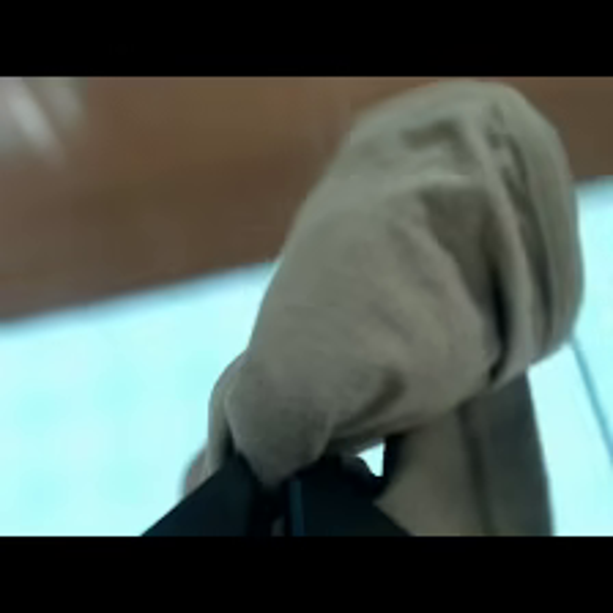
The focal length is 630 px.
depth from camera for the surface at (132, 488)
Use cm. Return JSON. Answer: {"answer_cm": 55.2}
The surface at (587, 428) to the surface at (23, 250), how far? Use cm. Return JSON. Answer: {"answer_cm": 55.8}
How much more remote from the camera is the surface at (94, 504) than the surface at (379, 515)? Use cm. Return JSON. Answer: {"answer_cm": 41.0}
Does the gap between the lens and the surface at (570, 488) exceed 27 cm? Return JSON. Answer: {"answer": true}
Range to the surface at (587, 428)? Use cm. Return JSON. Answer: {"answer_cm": 51.6}
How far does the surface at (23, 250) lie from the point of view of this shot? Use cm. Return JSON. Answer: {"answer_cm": 65.2}
